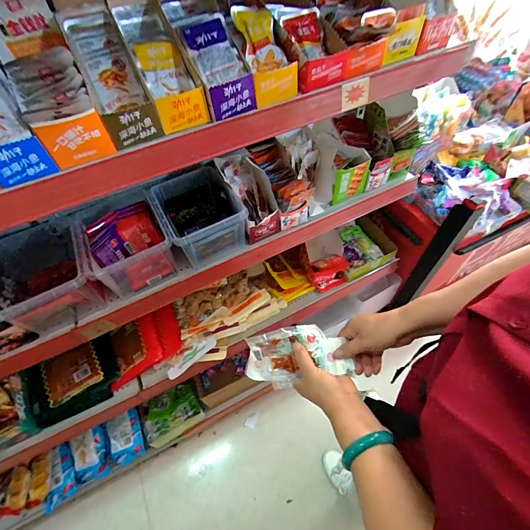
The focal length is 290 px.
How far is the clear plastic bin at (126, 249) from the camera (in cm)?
63.5
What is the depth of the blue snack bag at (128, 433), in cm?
98.7
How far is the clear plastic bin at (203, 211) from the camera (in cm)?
66.3
